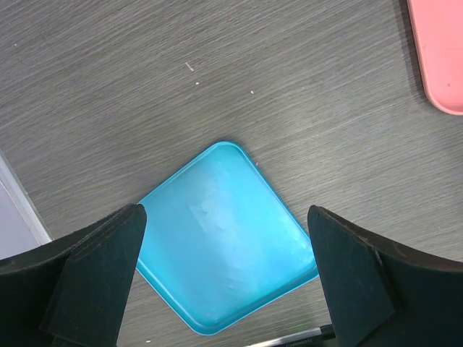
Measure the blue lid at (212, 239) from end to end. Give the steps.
Physical size: about 18.5 cm
Endpoints: (167, 179), (262, 305)
Size in the image = sqrt((262 - 167)^2 + (305 - 179)^2) = 158 px
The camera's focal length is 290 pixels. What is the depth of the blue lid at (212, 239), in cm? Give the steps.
Depth = focal length * physical size / size in the image = 290 * 18.5 / 158 = 34.0 cm
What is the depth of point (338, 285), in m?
0.108
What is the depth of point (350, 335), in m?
0.098
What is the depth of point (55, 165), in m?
0.322
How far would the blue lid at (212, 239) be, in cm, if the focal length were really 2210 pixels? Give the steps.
Depth = focal length * physical size / size in the image = 2210 * 18.5 / 158 = 258.8 cm
